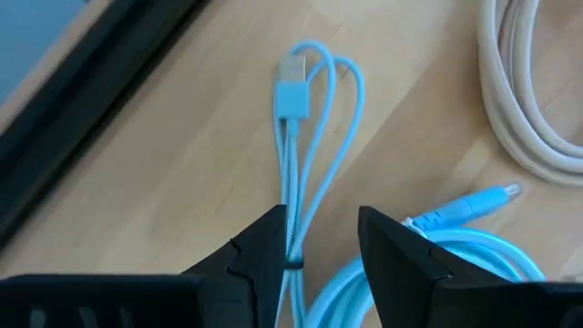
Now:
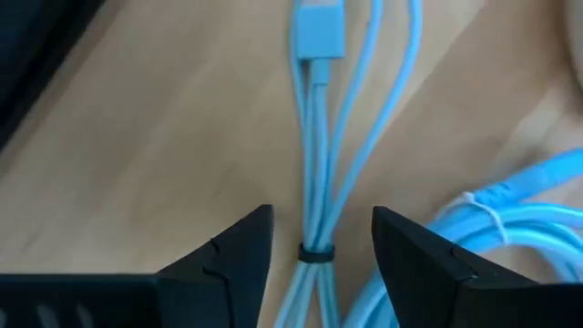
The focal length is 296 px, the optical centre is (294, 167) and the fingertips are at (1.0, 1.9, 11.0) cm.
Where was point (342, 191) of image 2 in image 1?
[309, 212]
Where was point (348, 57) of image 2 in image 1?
[313, 117]
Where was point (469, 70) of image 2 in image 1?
[410, 127]
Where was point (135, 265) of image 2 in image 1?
[151, 268]
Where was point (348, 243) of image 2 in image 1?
[312, 254]
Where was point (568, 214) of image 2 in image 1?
[486, 237]
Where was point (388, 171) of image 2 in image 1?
[345, 199]
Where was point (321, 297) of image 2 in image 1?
[292, 299]
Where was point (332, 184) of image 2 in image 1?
[302, 206]
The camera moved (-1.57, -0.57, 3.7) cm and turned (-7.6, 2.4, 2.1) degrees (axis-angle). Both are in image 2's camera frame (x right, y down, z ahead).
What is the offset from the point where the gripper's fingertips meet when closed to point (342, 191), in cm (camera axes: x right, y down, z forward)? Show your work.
Match in image 1: (309, 212)
Lens distortion: small
Corrected for the turn = (309, 212) rotated by (7.6, -2.4, -2.1) degrees = (297, 172)
Shift in x = 297 − 342 = -45 px
Pixels from centre = 297 − 294 = 3 px
Depth = (focal length × move right − pixels from centre × move ahead) ÷ shift = (296 × (-1.57) − 3 × 3.7) ÷ (-45) = (-464.72 − 11.1) ÷ (-45) = -475.82 ÷ (-45) = 10.6 cm
Right of the camera = (x − centre x) × depth ÷ focal length = (342 − 294) × 10.6 ÷ 296 = 1.7 cm
Down from the camera = (y − centre y) × depth ÷ focal length = (191 − 167) × 10.6 ÷ 296 = 0.9 cm
Offset = (right, down, depth) − fingertips = (1.7, 0.9, 10.6) − (1.0, 1.9, 11.0) = (0.7, -1.0, -0.4) cm
Between the fingers? maybe
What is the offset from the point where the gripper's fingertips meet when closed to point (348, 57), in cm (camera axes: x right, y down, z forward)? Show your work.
Match in image 1: (313, 117)
Lens distortion: small
Corrected for the turn = (313, 117) rotated by (7.6, -2.4, -2.1) degrees = (298, 75)
Shift in x = 298 − 348 = -50 px
Pixels from centre = 298 − 294 = 4 px
Depth = (focal length × move right − pixels from centre × move ahead) ÷ shift = (296 × (-1.57) − 4 × 3.7) ÷ (-50) = (-464.72 − 14.8) ÷ (-50) = -479.52 ÷ (-50) = 9.6 cm
Right of the camera = (x − centre x) × depth ÷ focal length = (348 − 294) × 9.6 ÷ 296 = 1.8 cm
Down from the camera = (y − centre y) × depth ÷ focal length = (57 − 167) × 9.6 ÷ 296 = -3.6 cm
Offset = (right, down, depth) − fingertips = (1.8, -3.6, 9.6) − (1.0, 1.9, 11.0) = (0.8, -5.5, -1.4) cm
Between the fingers? no
